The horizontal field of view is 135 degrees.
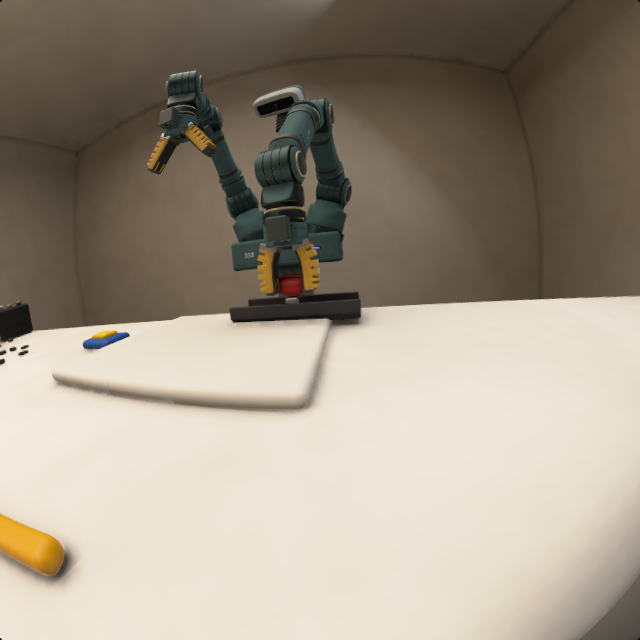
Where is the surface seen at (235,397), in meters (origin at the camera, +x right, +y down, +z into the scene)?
(-0.065, 0.059, 0.196)

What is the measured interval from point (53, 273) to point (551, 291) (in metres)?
5.649

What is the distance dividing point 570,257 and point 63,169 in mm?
5892

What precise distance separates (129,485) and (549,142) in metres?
3.098

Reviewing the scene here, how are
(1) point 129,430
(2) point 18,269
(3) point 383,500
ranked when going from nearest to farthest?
(3) point 383,500
(1) point 129,430
(2) point 18,269

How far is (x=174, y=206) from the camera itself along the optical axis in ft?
7.669

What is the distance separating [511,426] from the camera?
0.135m

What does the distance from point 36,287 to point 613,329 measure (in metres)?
4.274

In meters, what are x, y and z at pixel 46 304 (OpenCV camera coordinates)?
(-3.394, -0.192, 2.143)

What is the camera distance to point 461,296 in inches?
88.60

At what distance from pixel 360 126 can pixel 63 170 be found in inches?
152.68

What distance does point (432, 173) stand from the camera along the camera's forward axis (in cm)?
202.7

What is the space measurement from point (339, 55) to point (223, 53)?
1.133 metres

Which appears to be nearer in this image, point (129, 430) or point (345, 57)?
point (129, 430)

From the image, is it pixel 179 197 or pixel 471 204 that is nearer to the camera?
pixel 471 204

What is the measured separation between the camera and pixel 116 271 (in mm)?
2580

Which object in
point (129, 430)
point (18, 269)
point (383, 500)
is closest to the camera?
point (383, 500)

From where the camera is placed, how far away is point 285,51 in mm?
1676

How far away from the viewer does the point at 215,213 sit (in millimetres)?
2317

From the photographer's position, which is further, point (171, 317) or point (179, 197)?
point (171, 317)

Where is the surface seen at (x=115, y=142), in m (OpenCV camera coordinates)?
(-2.575, -2.235, 2.205)

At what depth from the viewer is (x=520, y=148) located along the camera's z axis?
1813 millimetres

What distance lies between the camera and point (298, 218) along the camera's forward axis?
15.37 inches
